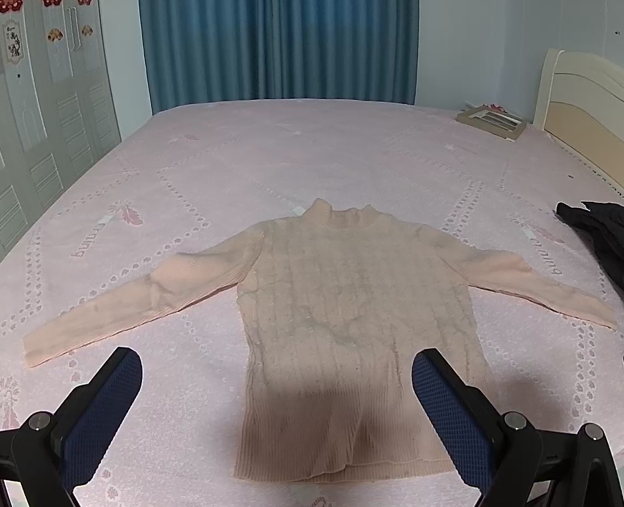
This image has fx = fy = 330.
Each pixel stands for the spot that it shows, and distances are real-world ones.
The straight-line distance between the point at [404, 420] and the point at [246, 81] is 86.9in.
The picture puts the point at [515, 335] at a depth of 17.2in.
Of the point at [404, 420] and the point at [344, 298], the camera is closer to the point at [404, 420].
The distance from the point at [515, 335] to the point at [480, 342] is 2.9in.
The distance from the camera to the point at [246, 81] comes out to 78.2in.
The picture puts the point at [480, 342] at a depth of 16.8in.
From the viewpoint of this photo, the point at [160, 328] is 17.0in away.
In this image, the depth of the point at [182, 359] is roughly 15.5in.
